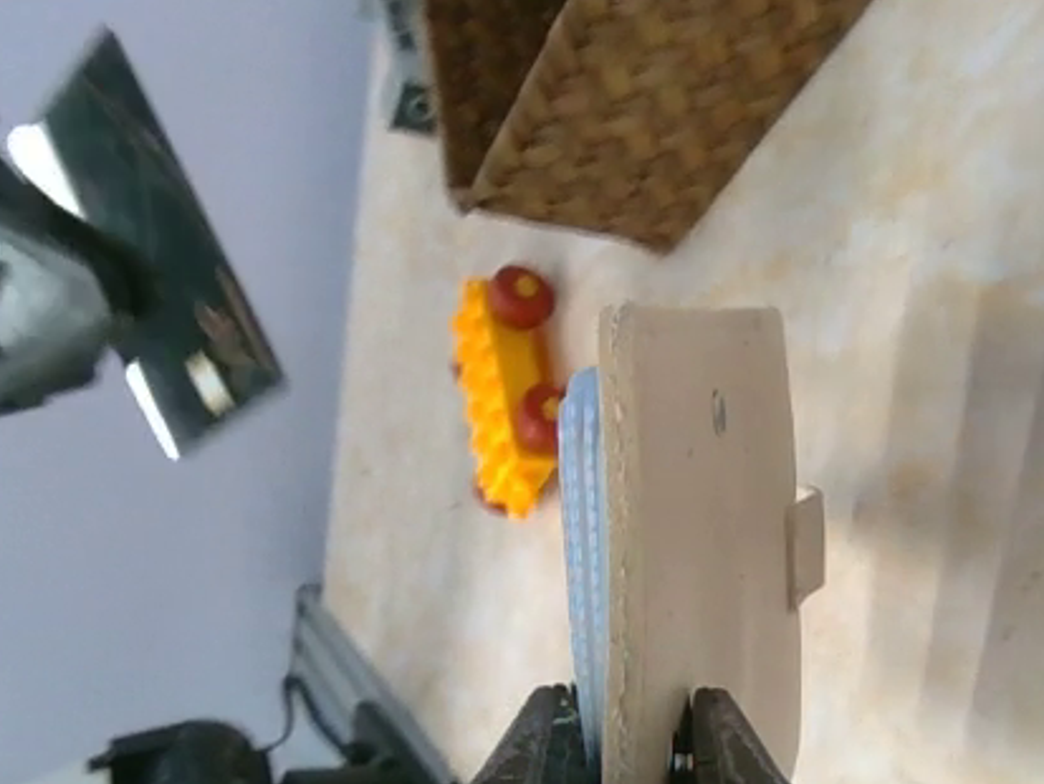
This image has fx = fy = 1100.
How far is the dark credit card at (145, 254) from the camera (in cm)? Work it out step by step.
Physical size ≈ 9.0 cm
Endpoints: (63, 90), (227, 418)
Size in pixels = √((227 - 63)² + (418 - 90)²) = 367 px
Distance from the camera = focal length · physical size / size in pixels = 1100 · 9.0 / 367 = 27.0 cm
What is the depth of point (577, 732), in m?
0.119
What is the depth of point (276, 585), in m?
0.854
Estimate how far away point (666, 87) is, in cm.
31.0
